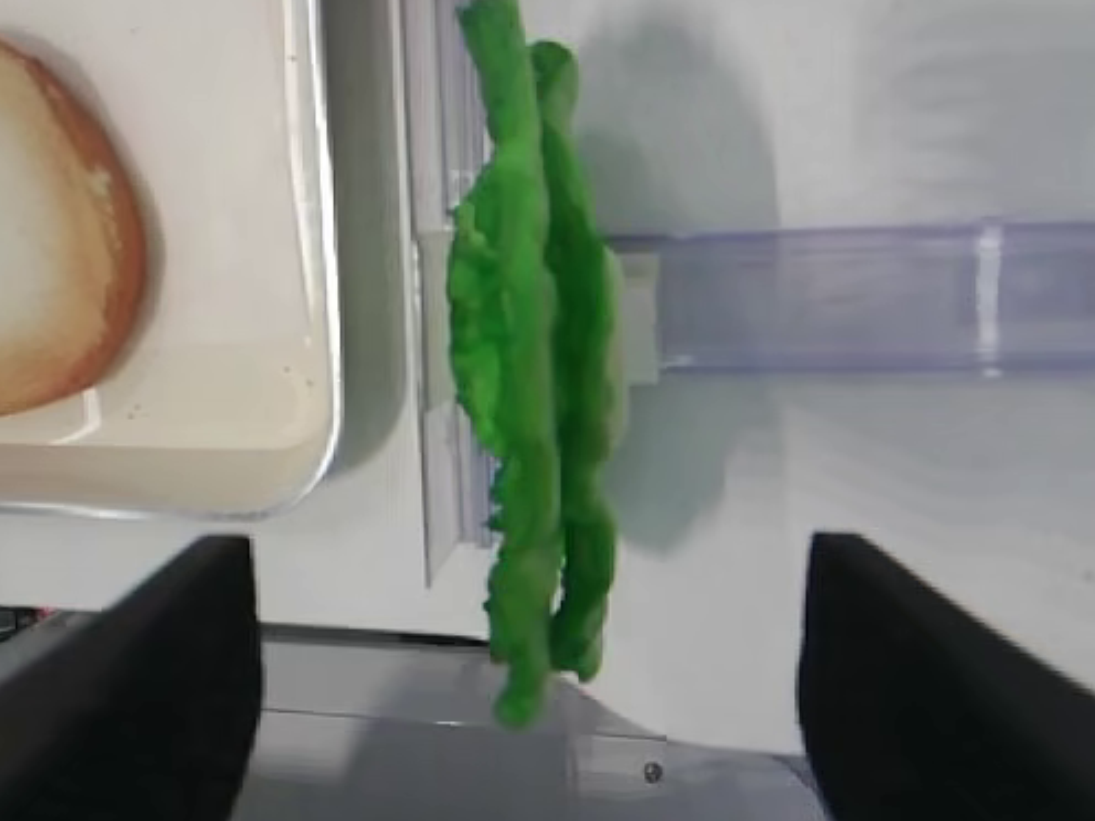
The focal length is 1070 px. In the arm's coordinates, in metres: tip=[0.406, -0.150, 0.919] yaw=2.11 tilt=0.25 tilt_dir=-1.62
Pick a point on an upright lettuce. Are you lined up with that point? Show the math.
Upright lettuce: at (539, 340)
Where the gripper would land: (563, 531)
Error right in the picture ≈ -0.004 m
Error up in the picture ≈ 0.027 m
Picture right, in the arm's axes = (cos(yaw), sin(yaw)) = (cos(2.11), sin(2.11)) = (-0.513, 0.858)
Picture up, in the arm's axes = (-sin(yaw), cos(yaw)) = (-0.858, -0.513)
Move = error right * picture right + error up * picture up = -0.004 * (-0.513, 0.858) + 0.027 * (-0.858, -0.513) = (-0.021, -0.017) m
Goal = tip + move = (0.406, -0.150) + (-0.021, -0.017) = (0.385, -0.167) m
Length of the move = sqrt((-0.021)^2 + (-0.017)^2) = 0.027 m
Lined up (within 0.02 m)? 0.027 >= 0.02, so no
